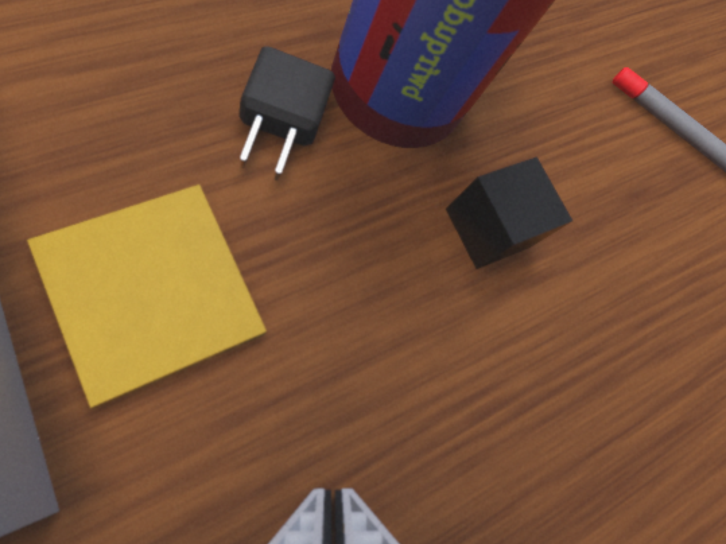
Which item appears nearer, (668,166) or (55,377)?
(55,377)

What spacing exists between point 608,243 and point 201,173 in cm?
16.5

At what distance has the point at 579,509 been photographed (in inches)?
7.29

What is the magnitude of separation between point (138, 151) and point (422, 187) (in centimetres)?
10.6

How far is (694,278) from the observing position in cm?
23.2

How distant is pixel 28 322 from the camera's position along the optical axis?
0.154 metres

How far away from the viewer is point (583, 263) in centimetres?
21.8

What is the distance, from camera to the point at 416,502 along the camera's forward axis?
17.0 centimetres

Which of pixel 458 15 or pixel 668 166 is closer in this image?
pixel 458 15

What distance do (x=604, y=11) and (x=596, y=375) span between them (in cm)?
18.2

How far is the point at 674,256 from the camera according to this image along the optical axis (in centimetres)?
23.2

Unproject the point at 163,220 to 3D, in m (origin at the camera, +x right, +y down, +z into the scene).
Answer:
(-0.066, -0.017, 0.169)

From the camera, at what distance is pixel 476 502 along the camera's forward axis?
0.176 meters

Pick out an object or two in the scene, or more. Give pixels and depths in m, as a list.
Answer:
- tile [144,292]: 0.160 m
- pen [715,150]: 0.249 m
- cube [507,212]: 0.183 m
- charger [284,100]: 0.185 m

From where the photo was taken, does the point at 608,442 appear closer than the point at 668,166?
Yes

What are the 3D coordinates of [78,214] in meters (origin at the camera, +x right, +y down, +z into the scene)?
(-0.094, -0.019, 0.168)

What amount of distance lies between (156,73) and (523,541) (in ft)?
0.682

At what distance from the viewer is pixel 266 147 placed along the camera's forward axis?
195 millimetres
